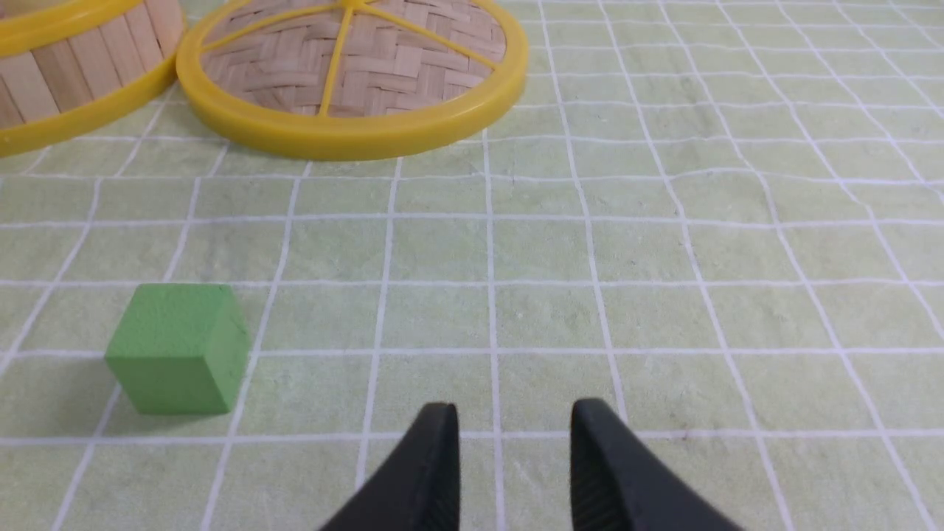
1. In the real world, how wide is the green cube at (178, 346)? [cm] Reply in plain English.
The green cube at (178, 346) is roughly 5.0 cm across.
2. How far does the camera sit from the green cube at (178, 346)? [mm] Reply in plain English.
Seen from the camera, the green cube at (178, 346) lies at a depth of 227 mm.
